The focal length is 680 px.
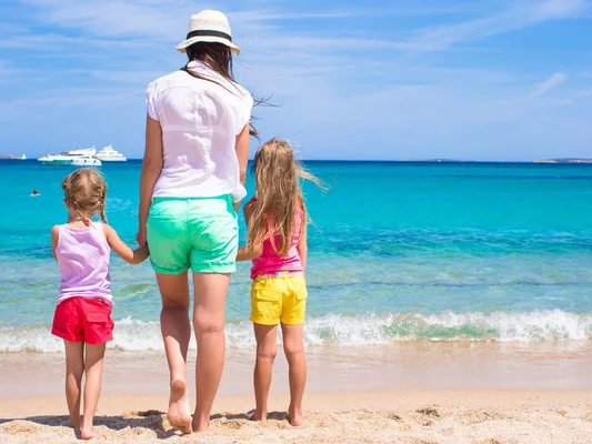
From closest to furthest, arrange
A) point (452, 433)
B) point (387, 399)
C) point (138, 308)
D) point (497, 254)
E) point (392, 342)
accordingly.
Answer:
1. point (452, 433)
2. point (387, 399)
3. point (392, 342)
4. point (138, 308)
5. point (497, 254)

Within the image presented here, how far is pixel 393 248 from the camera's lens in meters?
12.2

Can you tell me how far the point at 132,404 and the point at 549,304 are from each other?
537 centimetres

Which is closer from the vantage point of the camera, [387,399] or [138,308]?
[387,399]

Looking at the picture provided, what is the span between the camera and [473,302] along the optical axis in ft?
26.2

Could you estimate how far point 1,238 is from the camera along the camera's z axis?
42.9ft

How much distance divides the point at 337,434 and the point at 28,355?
3.39 meters

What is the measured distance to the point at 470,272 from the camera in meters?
9.91

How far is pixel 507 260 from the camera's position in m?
11.2

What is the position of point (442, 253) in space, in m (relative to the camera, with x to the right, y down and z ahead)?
(2.53, 0.55, 11.62)

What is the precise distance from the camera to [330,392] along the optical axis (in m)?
4.71

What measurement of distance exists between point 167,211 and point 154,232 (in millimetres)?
120

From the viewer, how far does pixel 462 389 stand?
15.8 feet

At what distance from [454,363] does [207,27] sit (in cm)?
363

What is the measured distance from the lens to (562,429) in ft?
11.7

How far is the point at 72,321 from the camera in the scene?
3.21 metres

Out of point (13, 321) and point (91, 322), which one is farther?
point (13, 321)

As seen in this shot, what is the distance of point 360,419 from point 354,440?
510 mm

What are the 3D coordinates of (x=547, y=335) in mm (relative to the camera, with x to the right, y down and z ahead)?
(2442, 1108, 6545)

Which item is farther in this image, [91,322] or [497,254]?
[497,254]

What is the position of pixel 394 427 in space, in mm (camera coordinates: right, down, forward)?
(530, 1105, 3619)

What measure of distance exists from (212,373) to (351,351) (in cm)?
297

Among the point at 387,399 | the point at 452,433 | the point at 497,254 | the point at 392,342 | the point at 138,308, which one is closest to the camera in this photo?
the point at 452,433
